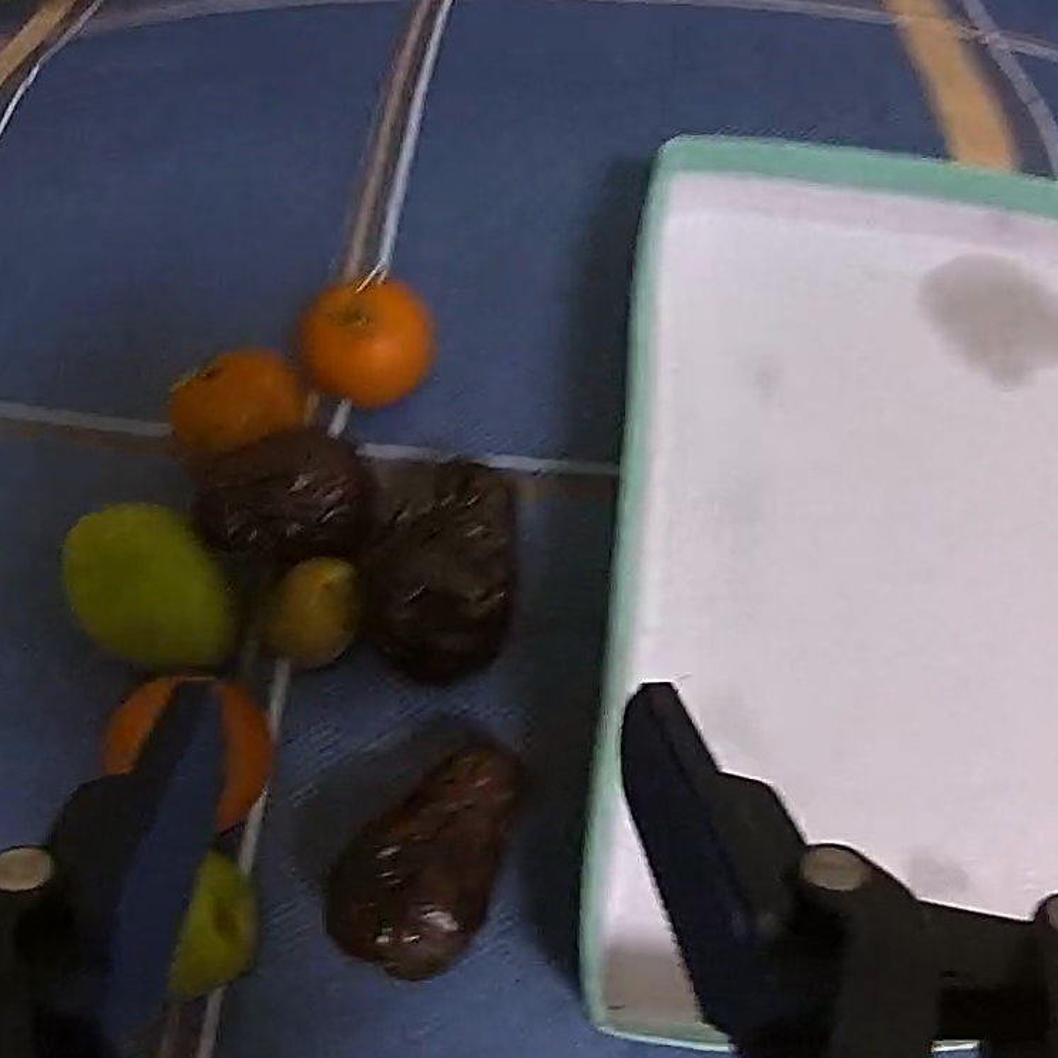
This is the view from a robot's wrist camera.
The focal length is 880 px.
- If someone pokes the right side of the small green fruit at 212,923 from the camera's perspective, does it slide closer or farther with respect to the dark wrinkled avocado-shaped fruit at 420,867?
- Farther.
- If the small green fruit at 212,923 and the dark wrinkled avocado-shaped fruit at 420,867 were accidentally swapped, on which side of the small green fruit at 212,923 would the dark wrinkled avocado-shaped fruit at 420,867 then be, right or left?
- Left.
